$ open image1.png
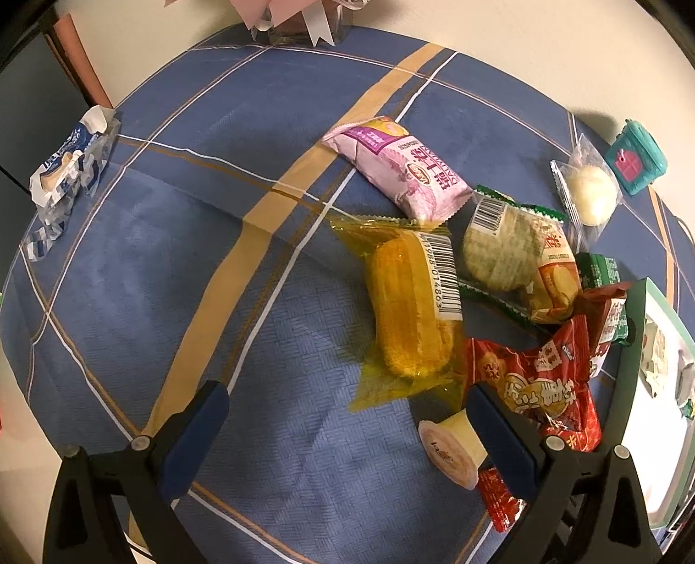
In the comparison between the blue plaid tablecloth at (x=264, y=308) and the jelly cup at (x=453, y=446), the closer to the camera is the jelly cup.
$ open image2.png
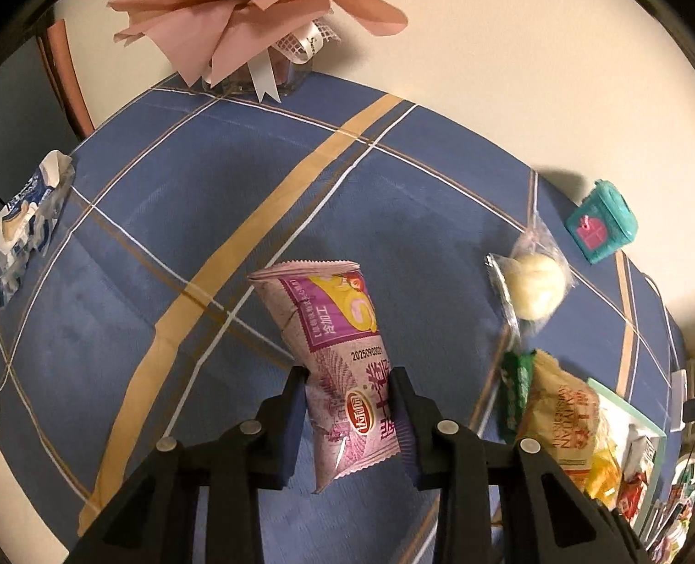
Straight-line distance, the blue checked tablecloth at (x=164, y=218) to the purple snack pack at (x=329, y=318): 0.202 m.
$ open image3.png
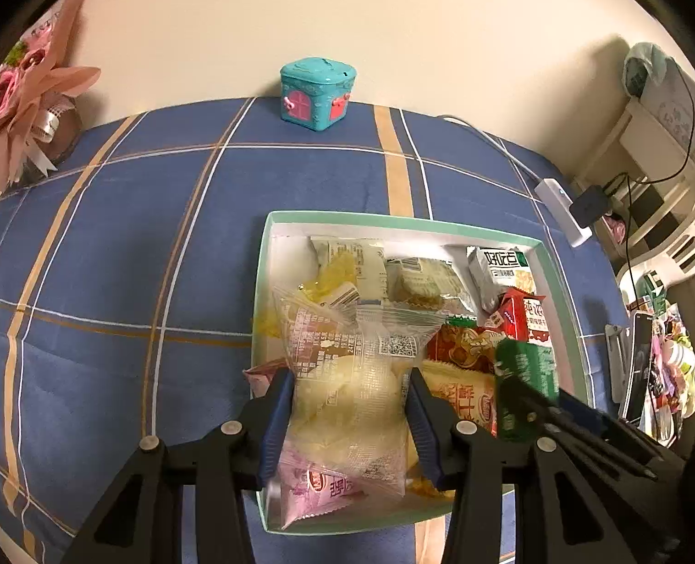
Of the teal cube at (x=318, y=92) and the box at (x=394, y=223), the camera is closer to the box.
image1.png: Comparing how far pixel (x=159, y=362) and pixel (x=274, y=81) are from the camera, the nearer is pixel (x=159, y=362).
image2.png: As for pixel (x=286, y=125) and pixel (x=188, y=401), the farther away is pixel (x=286, y=125).
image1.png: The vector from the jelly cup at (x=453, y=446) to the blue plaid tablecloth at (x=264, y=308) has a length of 0.132 m.
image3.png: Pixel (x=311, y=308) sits 0.124 m from the camera.
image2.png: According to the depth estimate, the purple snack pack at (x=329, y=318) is 0.112 m from the camera.
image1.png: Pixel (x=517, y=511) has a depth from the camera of 0.101 m.
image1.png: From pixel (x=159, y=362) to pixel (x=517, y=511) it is 0.249 m.
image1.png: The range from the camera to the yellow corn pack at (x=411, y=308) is 0.119 m.
